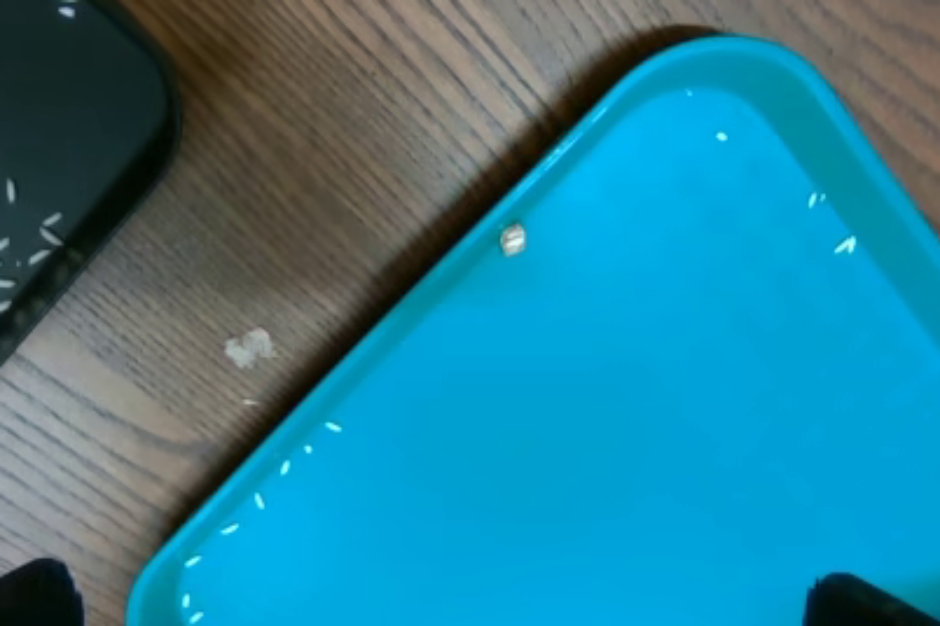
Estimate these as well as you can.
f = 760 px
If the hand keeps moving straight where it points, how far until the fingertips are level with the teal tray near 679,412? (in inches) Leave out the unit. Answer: 6.6
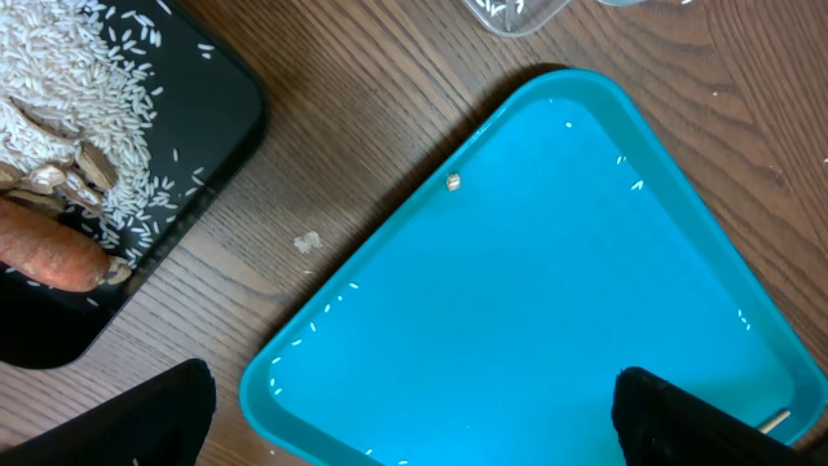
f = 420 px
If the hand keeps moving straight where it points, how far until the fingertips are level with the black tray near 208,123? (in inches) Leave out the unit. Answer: 5.6
